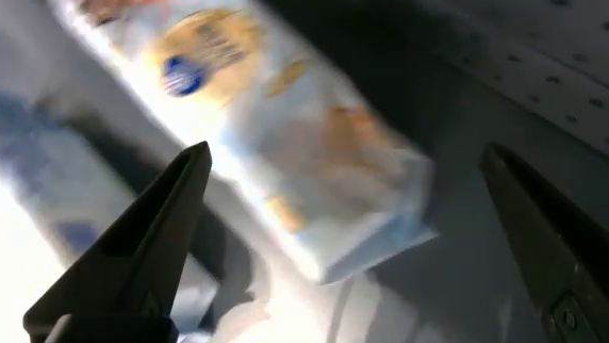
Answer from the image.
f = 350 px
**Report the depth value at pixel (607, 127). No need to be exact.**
around 19 cm

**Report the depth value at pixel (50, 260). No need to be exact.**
around 16 cm

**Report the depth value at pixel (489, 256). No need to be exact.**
around 21 cm

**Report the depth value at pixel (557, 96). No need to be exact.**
around 20 cm

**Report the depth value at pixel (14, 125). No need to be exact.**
around 22 cm

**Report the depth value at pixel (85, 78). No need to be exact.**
around 34 cm

